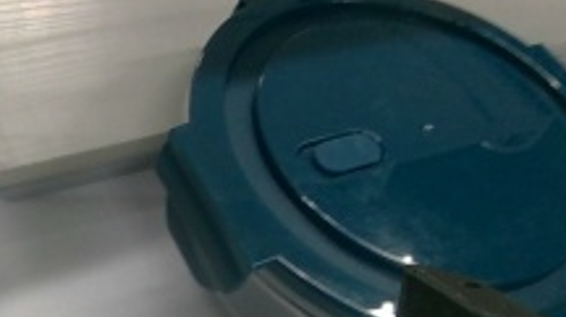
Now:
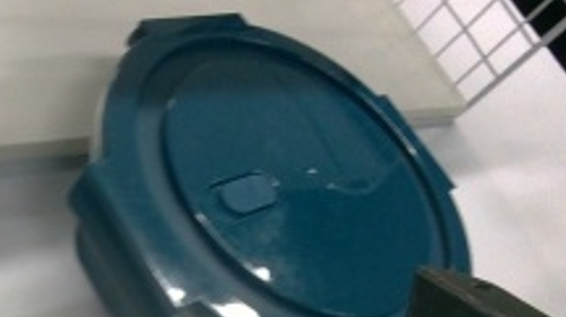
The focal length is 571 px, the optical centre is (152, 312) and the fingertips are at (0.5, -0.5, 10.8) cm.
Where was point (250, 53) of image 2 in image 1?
[359, 14]
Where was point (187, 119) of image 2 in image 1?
[280, 83]
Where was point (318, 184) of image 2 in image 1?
[436, 141]
